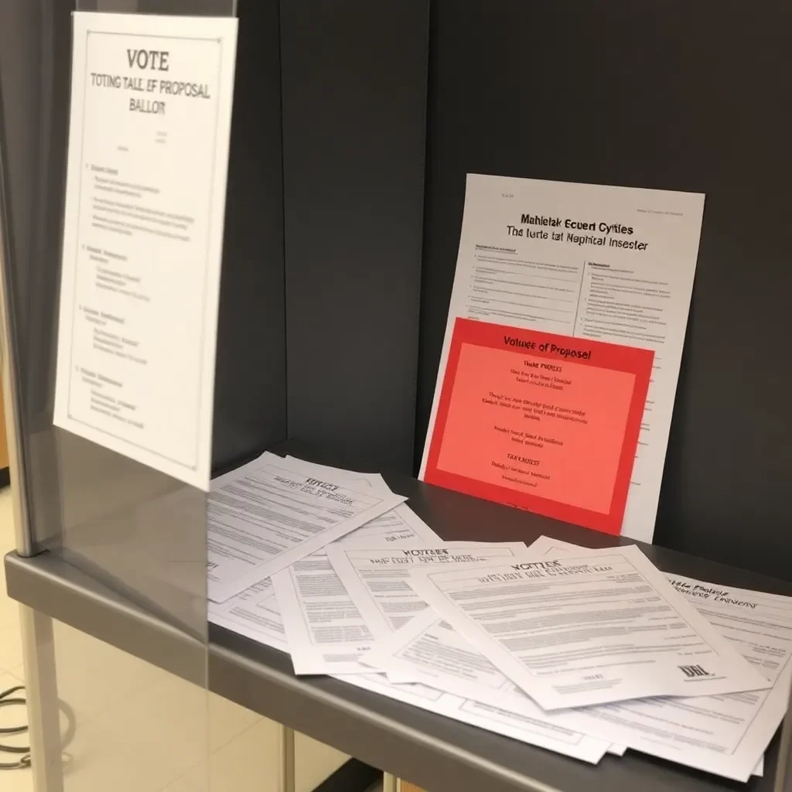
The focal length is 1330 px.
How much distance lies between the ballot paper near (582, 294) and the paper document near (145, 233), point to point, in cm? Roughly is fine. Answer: 40 centimeters
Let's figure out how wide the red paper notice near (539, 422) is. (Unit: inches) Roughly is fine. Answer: 7 inches
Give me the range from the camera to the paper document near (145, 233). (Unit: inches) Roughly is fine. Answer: 33 inches
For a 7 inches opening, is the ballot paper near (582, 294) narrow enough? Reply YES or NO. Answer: NO
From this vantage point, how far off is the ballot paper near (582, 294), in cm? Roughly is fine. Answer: 109 centimeters
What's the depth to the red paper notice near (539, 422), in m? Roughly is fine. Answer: 1.10 meters
